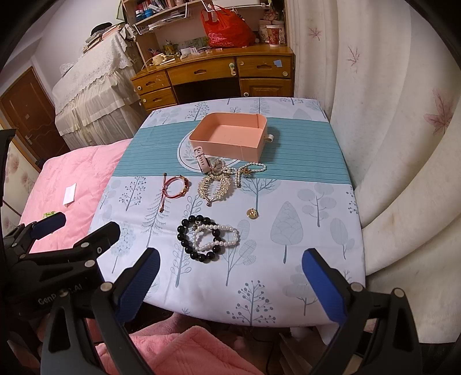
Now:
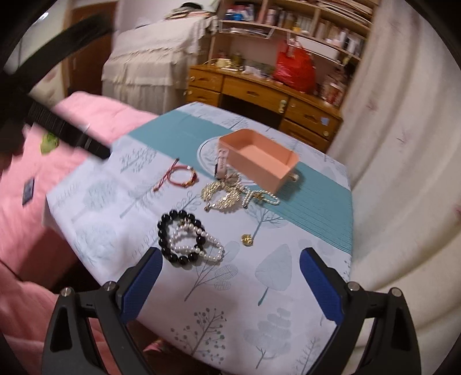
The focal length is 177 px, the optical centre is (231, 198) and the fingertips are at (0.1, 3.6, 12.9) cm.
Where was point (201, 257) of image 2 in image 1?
[223, 246]
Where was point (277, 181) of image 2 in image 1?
[255, 150]
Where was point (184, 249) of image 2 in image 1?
[207, 246]
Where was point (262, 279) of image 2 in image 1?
[278, 241]
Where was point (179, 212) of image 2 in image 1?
[189, 218]
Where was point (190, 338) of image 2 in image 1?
[243, 312]
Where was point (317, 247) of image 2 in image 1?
[316, 191]
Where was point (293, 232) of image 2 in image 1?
[289, 187]
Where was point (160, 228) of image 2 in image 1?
[181, 239]
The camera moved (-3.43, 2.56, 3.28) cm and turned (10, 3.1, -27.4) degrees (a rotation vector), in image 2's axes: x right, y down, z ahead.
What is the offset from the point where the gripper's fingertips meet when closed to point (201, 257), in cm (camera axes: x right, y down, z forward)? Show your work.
Match in image 1: (223, 246)
Lens distortion: small
Without the rotation = (223, 246) rotated by (-10, -3.1, 27.4) degrees = (183, 268)
Disparity in x = 183 - 201 = -18 px
Pixels from centre = 183 - 231 = -48 px
Depth = (focal length × move right - pixels from centre × move ahead) / disparity = (177 × (-3.43) - (-48) × 3.28) / (-18) = (-607.11 - (-157.44)) / (-18) = -449.67 / (-18) = 25.0 cm
Right of the camera ≈ -4.3 cm
Down from the camera ≈ 8.7 cm
Offset = (right, down, depth) - fingertips = (-4.3, 8.7, 25.0) - (0.1, 3.6, 12.9) = (-4.4, 5.1, 12.1) cm
Between the fingers? no
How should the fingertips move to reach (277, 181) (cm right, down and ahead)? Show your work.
Match in image 1: (255, 150)
Lens distortion: small
Without the rotation = (255, 150) rotated by (-10, -3.1, 27.4) degrees = (257, 195)
Disparity in x = 257 - 277 = -20 px
Pixels from centre = 257 - 231 = 26 px
Depth = (focal length × move right - pixels from centre × move ahead) / disparity = (177 × (-3.43) - 26 × 3.28) / (-20) = (-607.11 - 85.28) / (-20) = -692.39 / (-20) = 34.6 cm
Right of the camera ≈ 9.3 cm
Down from the camera ≈ -3.5 cm
Offset = (right, down, depth) - fingertips = (9.3, -3.5, 34.6) - (0.1, 3.6, 12.9) = (9.2, -7.1, 21.7) cm
Between the fingers? no
